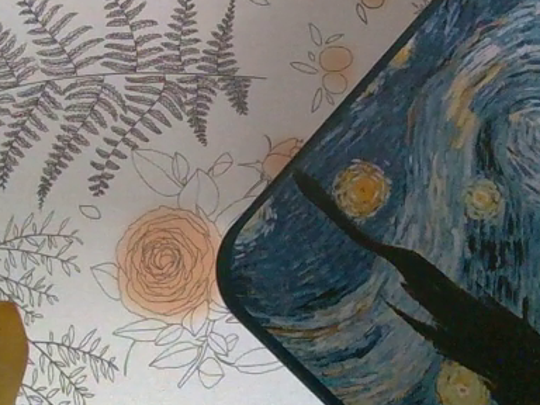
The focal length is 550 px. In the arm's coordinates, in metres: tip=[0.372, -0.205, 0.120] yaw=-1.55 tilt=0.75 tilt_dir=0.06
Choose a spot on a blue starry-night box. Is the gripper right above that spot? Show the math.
Blue starry-night box: at (530, 153)
Going straight down, the gripper lands at: (303, 316)
Error right in the image ≈ 0.054 m
Error up in the image ≈ 0.034 m
Image right, in the arm's axes = (cos(yaw), sin(yaw)) = (cos(-1.55), sin(-1.55)) = (0.021, -1.000)
Image up, in the arm's axes = (-sin(yaw), cos(yaw)) = (1.000, 0.021)
Move = error right × image right + error up × image up = 0.054 × (0.021, -1.000) + 0.034 × (1.000, 0.021) = (0.035, -0.053) m
Target = tip + move = (0.372, -0.205) + (0.035, -0.053) = (0.407, -0.258) m
Distance to move = √(0.035² + (-0.053)²) = 0.064 m
Lined up (within 0.02 m)? 0.064 ≥ 0.02, so no
